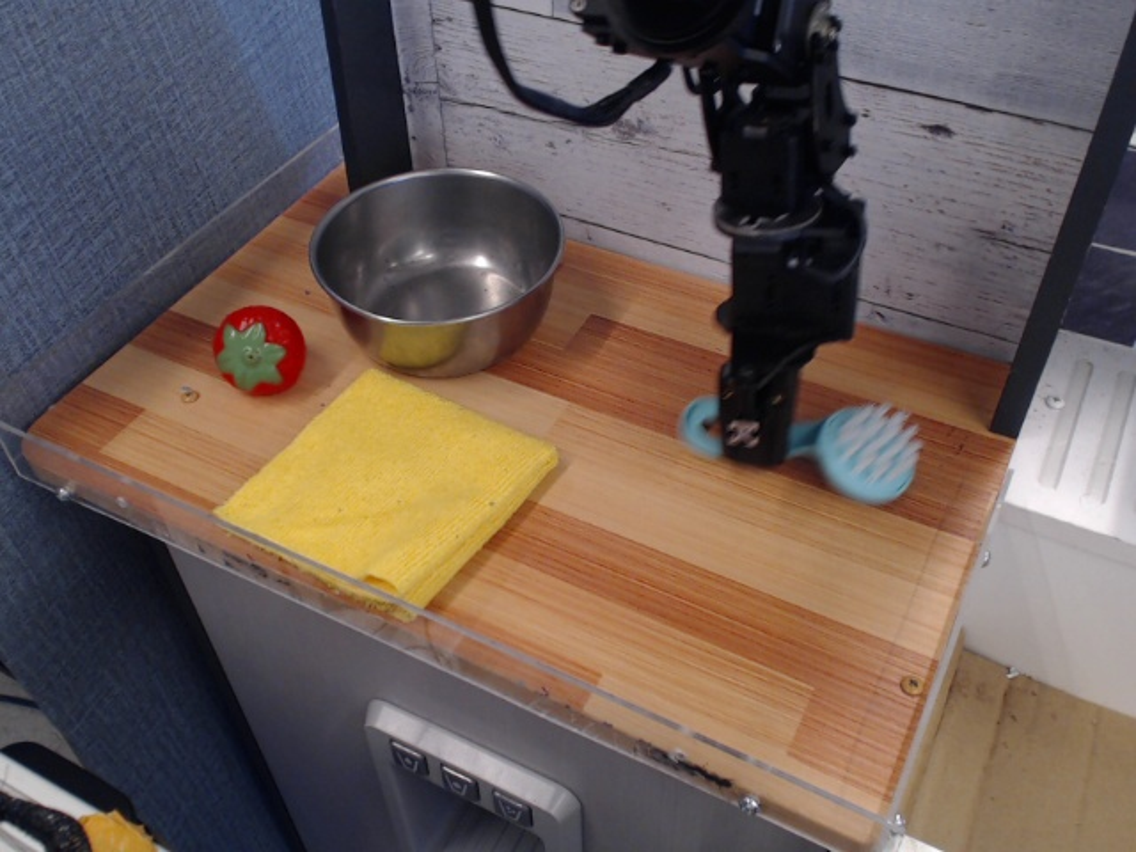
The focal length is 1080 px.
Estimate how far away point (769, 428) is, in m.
0.44
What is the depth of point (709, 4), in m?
0.28
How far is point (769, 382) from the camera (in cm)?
41.3
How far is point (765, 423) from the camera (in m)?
0.42
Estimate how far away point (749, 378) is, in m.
0.39
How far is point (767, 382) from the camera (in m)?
0.41
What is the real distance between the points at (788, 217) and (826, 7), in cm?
7.2
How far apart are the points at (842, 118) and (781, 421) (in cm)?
11.5
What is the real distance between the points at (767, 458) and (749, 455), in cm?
0.7
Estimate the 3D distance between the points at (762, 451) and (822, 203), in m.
0.10
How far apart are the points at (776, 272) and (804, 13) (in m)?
0.10
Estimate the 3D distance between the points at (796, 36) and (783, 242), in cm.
8.1
